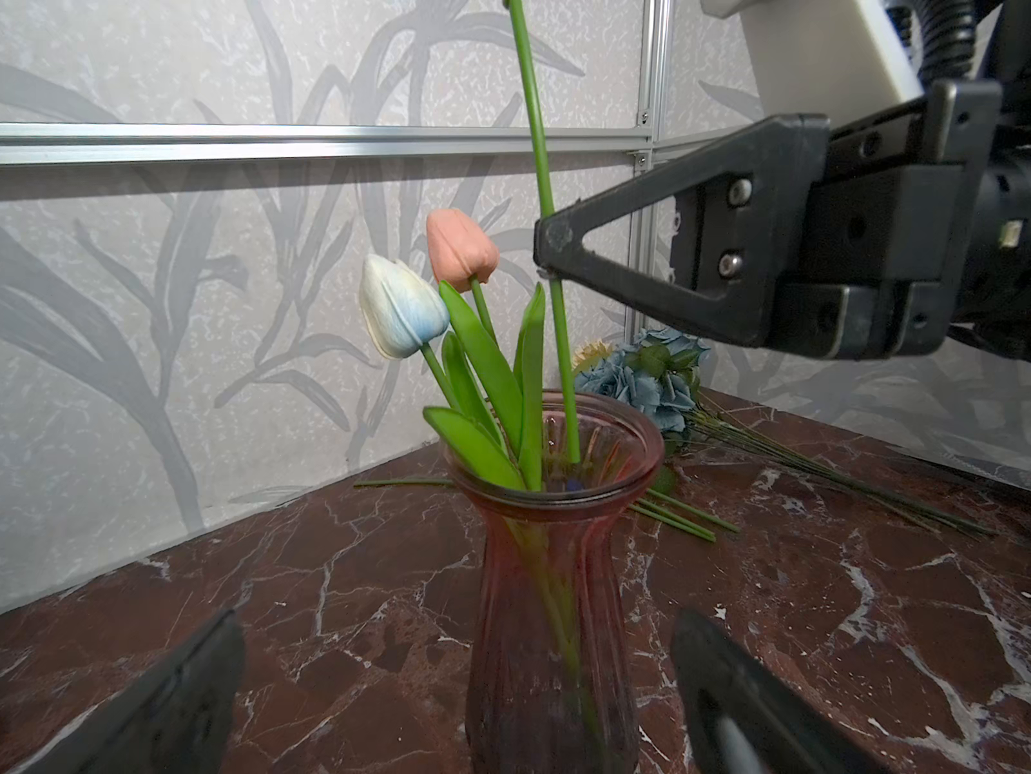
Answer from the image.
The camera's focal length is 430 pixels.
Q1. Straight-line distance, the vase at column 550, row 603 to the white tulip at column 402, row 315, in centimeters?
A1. 14 cm.

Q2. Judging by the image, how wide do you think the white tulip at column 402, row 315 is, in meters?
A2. 0.03 m.

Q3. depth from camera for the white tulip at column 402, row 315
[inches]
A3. 7 in.

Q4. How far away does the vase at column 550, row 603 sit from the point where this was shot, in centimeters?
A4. 20 cm.

